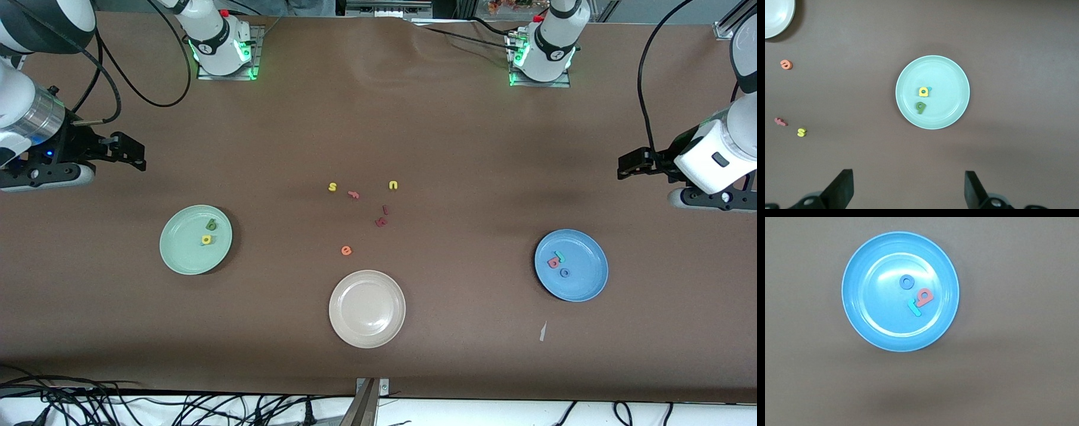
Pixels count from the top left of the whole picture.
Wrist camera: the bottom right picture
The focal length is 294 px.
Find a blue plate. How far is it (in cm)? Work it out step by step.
Pixel: (880, 307)
Opposite edges: (900, 231), (900, 352)
Apparent size = 352 - 231 = 121 px
Physical size ≈ 20.0 cm
Distance = focal length × physical size / apparent size = 294 × 20.0 / 121 = 48.6 cm
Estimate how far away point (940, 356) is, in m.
0.54
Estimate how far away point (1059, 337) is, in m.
0.53
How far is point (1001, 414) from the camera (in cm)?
57.1
